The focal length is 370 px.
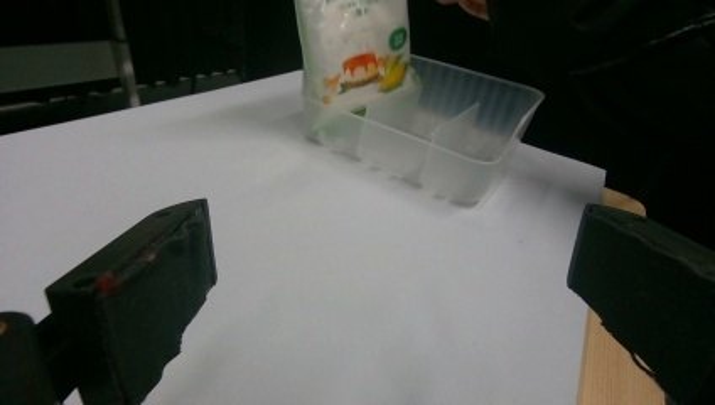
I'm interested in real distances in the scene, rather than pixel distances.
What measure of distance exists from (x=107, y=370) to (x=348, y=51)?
375 mm

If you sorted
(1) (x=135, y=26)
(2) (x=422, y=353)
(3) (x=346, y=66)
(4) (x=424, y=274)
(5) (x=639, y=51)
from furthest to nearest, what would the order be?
1. (1) (x=135, y=26)
2. (3) (x=346, y=66)
3. (5) (x=639, y=51)
4. (4) (x=424, y=274)
5. (2) (x=422, y=353)

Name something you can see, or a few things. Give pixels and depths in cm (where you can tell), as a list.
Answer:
- bag [354,51]: 38.5 cm
- tray [473,127]

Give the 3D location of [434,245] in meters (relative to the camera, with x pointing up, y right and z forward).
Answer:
(-0.034, 0.062, 0.295)

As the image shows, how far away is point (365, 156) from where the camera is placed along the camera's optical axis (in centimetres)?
38.8

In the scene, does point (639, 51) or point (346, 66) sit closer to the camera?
point (639, 51)

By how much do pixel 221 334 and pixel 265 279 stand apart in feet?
0.155

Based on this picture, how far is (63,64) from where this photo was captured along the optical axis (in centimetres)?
141.8

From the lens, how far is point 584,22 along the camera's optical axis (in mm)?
310

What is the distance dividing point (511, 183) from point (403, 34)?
0.668 feet

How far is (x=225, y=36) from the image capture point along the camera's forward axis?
1.626 m

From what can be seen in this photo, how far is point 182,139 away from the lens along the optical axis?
0.386 m

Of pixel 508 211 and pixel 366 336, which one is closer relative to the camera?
pixel 366 336

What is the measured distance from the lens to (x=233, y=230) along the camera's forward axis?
278mm

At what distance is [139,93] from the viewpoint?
2089mm

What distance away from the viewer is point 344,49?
1.246 ft

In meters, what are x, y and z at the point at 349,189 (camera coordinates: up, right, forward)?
(0.012, -0.007, 0.348)

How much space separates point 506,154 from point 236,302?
26.5 cm
